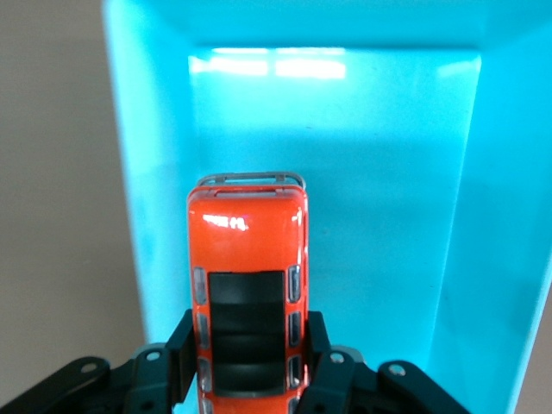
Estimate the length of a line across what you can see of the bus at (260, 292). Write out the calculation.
True span: about 4.5 cm
Edge pixels: (191, 294), (308, 292)
Apparent span = sqrt((308 - 191)^2 + (294 - 292)^2) = 117 px
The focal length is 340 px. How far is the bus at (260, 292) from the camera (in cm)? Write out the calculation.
Distance = focal length * true span / apparent span = 340 * 4.5 / 117 = 13.1 cm
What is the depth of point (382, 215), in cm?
28.4
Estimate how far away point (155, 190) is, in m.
0.208
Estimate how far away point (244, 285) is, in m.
0.125
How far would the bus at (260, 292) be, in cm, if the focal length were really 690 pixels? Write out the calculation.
Distance = focal length * true span / apparent span = 690 * 4.5 / 117 = 26.5 cm
